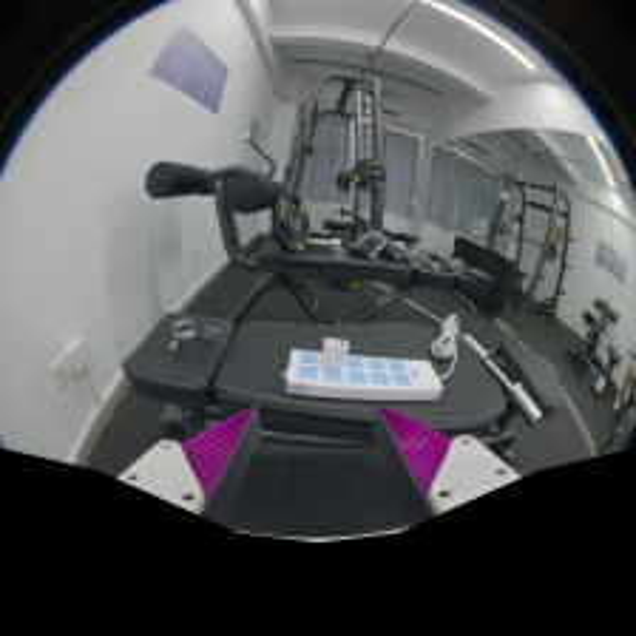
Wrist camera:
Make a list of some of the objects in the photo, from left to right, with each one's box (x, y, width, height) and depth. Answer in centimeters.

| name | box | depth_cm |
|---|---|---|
| black weight bench | [122, 312, 437, 134] | 41.6 |
| black weight plate | [273, 193, 36, 60] | 93.1 |
| white power strip | [287, 349, 156, 51] | 44.0 |
| gray curtain | [298, 116, 54, 88] | 372.6 |
| white plug adapter | [321, 338, 28, 31] | 43.8 |
| black weight plate | [335, 173, 17, 20] | 317.6 |
| black weight plate | [355, 159, 31, 34] | 191.1 |
| gray curtain | [386, 131, 34, 88] | 371.2 |
| gray curtain | [426, 145, 77, 91] | 400.6 |

